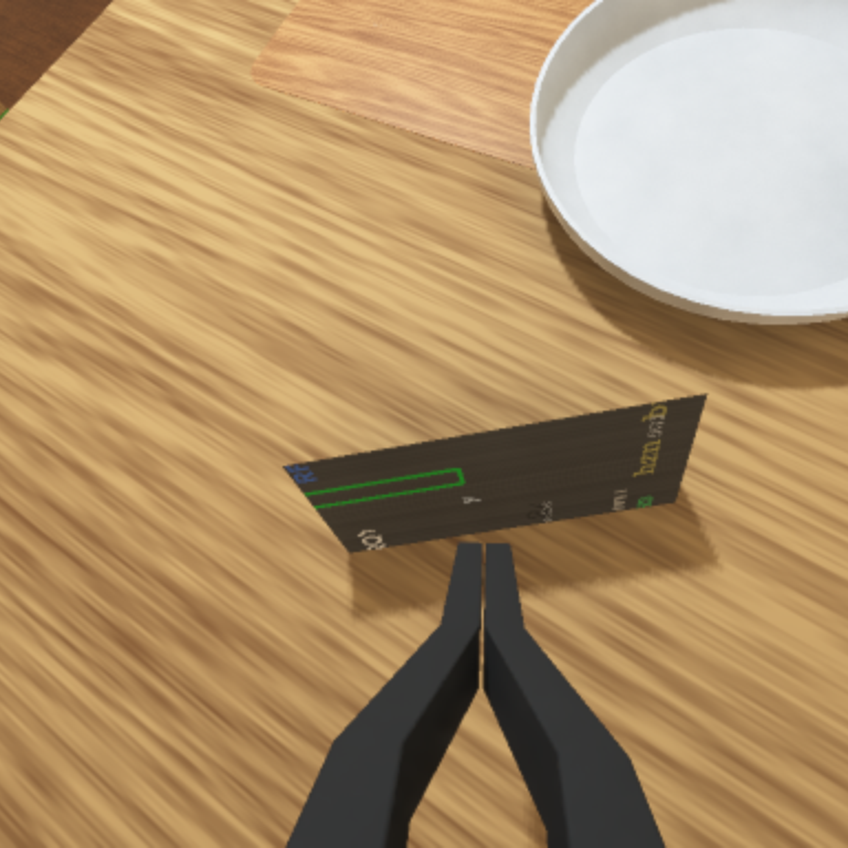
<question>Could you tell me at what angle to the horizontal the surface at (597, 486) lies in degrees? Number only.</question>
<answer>66</answer>
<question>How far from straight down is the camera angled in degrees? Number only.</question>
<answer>20</answer>
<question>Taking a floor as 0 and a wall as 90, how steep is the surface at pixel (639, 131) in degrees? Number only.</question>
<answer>0</answer>
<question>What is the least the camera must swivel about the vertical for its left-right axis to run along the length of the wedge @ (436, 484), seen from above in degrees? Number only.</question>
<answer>7</answer>
